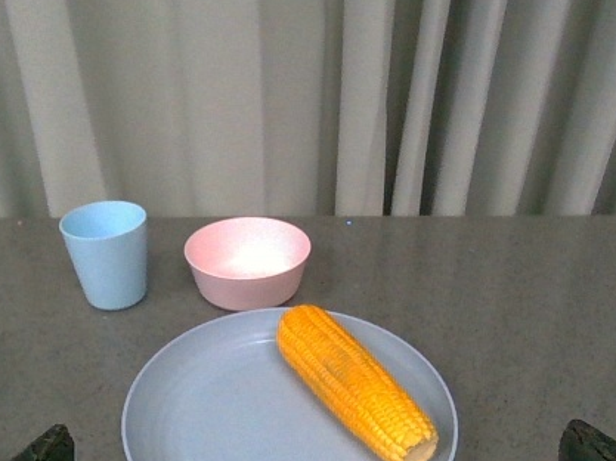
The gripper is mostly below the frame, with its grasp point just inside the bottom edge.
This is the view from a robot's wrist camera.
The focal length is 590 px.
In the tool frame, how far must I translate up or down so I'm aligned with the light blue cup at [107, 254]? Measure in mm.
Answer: down by 149 mm
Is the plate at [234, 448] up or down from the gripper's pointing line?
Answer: down
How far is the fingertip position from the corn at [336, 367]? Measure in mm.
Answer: 311 mm
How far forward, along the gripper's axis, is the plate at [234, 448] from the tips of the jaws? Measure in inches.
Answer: 8.9 in
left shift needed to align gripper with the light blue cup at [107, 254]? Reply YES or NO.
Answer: YES
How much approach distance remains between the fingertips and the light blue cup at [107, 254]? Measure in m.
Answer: 0.394 m
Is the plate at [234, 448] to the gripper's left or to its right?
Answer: left
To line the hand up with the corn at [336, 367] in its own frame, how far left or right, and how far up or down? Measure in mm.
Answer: right by 39 mm, down by 171 mm
